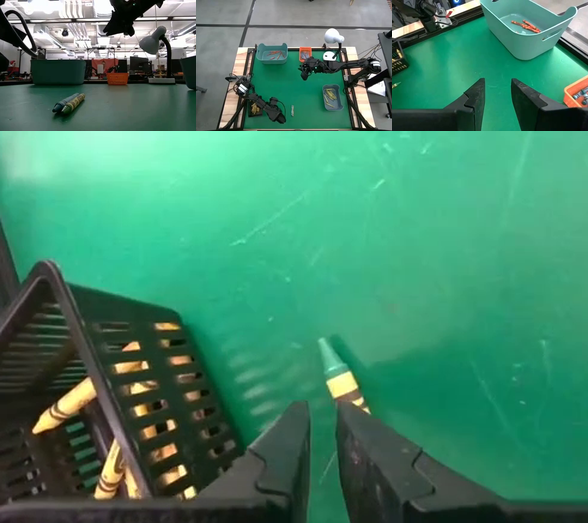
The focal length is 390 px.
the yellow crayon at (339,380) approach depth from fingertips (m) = 0.012
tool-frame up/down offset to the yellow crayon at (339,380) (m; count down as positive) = -0.006
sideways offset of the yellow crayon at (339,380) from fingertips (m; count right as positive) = +0.005
